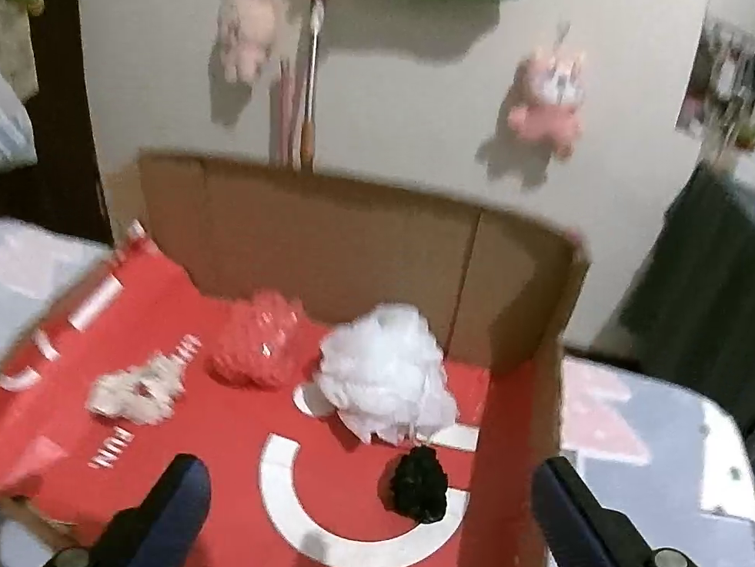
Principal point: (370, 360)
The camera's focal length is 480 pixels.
- Identify the white loofah and give its position relative to the camera as x, y, z in m, using the axes x right, y down, z forward.
= (0.013, 0.030, 0.290)
